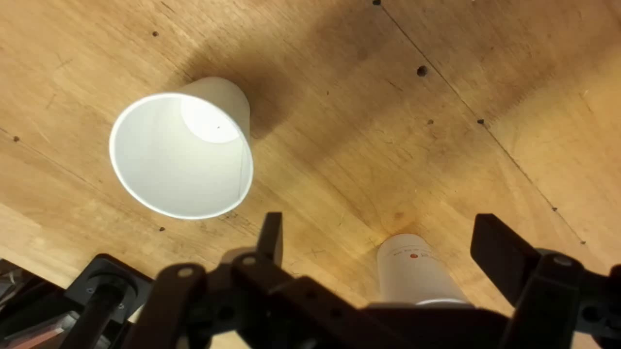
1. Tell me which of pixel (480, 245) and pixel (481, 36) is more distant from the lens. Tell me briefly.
Pixel (481, 36), by depth.
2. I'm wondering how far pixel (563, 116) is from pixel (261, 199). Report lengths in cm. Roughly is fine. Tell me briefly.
About 30 centimetres apart.
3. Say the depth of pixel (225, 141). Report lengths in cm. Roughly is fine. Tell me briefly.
The depth is 33 centimetres.
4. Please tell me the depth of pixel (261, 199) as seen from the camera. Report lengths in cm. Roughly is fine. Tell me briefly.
Roughly 37 centimetres.
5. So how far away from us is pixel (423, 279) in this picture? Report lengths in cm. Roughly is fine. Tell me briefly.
I'd estimate 32 centimetres.
